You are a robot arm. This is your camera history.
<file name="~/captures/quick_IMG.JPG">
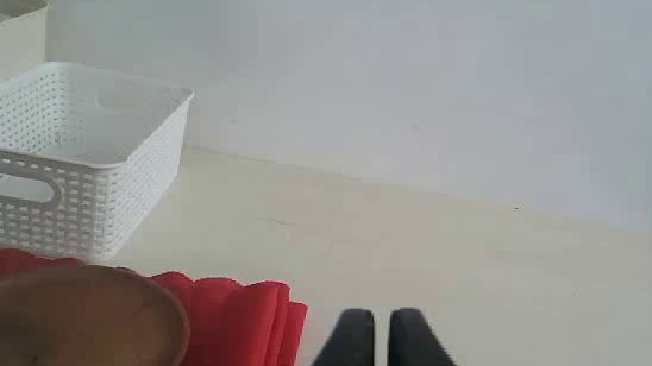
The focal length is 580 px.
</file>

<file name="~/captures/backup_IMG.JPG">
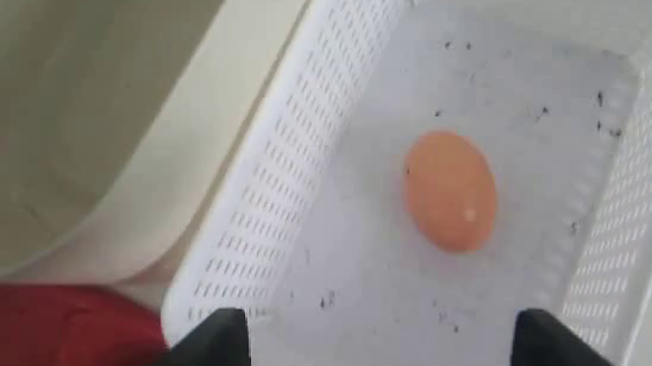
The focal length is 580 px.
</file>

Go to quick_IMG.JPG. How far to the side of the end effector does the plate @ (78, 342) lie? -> 18.3 cm left
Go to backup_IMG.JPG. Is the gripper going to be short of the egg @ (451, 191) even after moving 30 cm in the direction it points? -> No
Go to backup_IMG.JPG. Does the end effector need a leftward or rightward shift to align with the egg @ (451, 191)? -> Right
